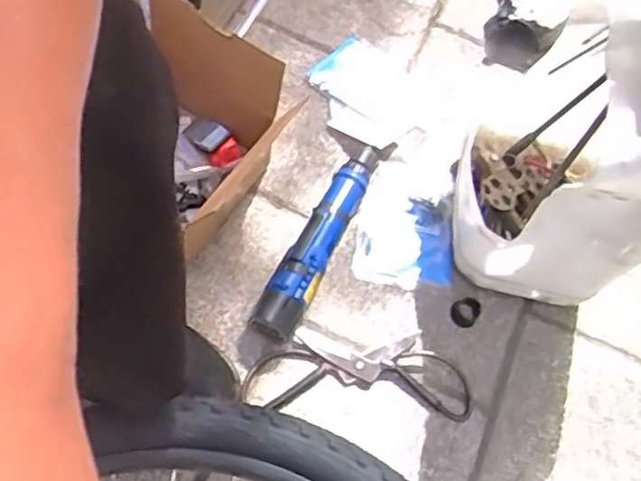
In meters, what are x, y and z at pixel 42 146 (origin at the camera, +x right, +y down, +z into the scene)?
(-0.069, -0.023, 0.166)

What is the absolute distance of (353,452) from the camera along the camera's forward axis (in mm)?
585

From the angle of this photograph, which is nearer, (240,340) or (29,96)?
(29,96)

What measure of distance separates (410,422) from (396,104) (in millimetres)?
402

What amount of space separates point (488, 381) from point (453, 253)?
5.76 inches

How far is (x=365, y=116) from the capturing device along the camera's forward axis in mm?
854

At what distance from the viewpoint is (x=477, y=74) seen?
941 millimetres

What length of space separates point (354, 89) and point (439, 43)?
6.51 inches

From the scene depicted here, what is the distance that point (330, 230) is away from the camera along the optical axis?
2.441 feet

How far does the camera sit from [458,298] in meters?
0.752

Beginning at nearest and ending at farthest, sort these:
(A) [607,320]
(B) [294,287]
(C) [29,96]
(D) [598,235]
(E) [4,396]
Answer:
(E) [4,396], (C) [29,96], (D) [598,235], (B) [294,287], (A) [607,320]

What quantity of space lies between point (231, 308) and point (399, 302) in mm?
189

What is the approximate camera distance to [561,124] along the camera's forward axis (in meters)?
0.811

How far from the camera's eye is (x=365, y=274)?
769 millimetres

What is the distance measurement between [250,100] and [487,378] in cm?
39.5

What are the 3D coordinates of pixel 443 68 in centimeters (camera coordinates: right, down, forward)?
(17.1, -23.9, 92.3)

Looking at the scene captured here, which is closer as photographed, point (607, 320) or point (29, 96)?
point (29, 96)

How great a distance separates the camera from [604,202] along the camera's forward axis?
60.2 centimetres

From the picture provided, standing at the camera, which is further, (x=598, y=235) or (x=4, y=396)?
(x=598, y=235)

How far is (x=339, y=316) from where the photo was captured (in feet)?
2.449

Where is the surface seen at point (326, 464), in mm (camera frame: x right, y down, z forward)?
(6, 196, 584)

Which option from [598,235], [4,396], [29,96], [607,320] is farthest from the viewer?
[607,320]

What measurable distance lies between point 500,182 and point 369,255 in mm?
180
